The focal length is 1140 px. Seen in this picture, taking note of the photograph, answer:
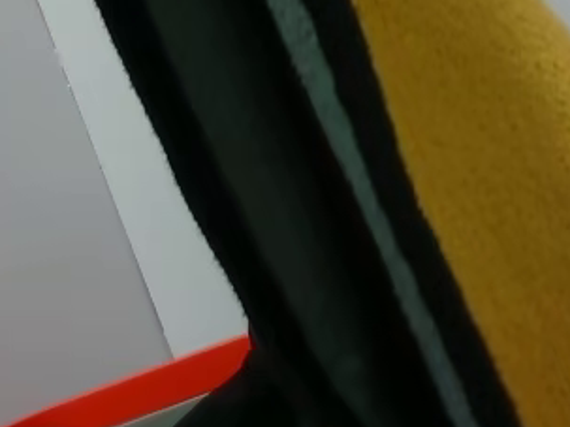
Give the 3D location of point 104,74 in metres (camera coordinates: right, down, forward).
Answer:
(-0.137, -0.106, 0.865)

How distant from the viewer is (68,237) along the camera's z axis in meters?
0.859

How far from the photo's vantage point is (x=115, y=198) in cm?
88.5

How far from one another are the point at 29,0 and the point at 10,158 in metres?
0.130

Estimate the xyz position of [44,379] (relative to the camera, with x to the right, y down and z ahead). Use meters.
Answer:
(-0.171, 0.117, 0.828)

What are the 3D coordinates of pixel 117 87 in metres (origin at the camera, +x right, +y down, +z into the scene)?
(-0.126, -0.095, 0.861)

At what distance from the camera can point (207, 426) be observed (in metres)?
0.608

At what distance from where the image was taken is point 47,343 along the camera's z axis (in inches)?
32.84

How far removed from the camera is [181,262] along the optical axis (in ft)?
2.829

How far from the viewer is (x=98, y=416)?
0.672 m

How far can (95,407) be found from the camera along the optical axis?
2.212 feet

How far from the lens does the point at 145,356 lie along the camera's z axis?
0.872 meters

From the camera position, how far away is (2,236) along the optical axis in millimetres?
833
